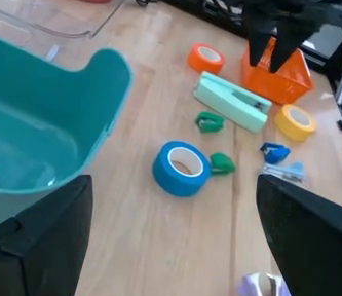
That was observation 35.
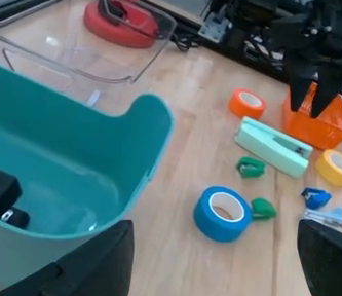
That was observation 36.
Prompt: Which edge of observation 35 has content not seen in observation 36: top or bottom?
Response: bottom

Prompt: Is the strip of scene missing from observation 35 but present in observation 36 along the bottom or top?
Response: top

